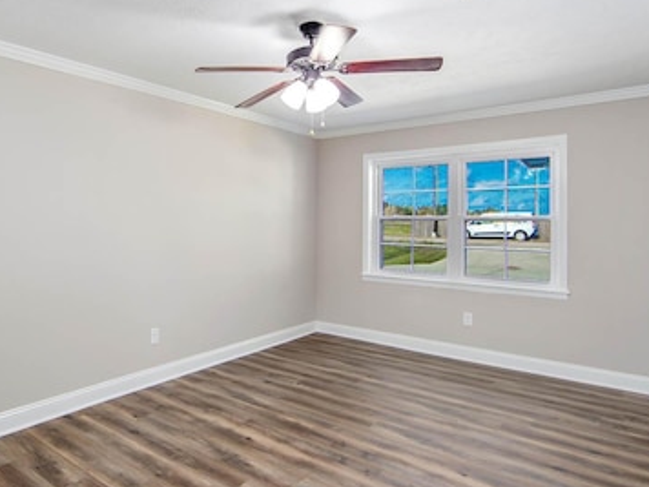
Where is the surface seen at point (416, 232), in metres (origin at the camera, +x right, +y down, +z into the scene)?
(0.97, -0.14, 5.65)

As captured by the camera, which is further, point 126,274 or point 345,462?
point 126,274

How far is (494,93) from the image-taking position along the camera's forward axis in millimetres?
4461

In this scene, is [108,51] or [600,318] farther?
[600,318]

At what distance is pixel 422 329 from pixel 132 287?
315 cm

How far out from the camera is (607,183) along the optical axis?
4615 mm

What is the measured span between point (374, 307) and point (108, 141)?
3.52 m

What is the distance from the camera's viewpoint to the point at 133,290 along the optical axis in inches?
149

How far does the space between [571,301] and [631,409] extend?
3.18ft

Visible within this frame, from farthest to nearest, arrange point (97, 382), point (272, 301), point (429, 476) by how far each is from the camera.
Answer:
point (272, 301) → point (97, 382) → point (429, 476)

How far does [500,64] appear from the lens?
368 cm

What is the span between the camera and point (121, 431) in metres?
3.10

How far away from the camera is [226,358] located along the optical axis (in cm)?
477

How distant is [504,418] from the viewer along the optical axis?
3795 millimetres

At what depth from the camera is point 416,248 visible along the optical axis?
5.66m

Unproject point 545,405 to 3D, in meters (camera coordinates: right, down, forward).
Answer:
(1.63, 1.22, 4.11)

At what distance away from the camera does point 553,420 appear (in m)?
3.83

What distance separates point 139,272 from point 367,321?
289cm

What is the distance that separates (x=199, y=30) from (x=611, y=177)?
373 cm

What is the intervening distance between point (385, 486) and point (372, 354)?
2.50 meters

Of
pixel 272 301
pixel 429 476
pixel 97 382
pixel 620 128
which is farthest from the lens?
pixel 272 301

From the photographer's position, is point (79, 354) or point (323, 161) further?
point (323, 161)

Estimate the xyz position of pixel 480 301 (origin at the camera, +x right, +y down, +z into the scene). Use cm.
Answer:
(148, 56, 517)
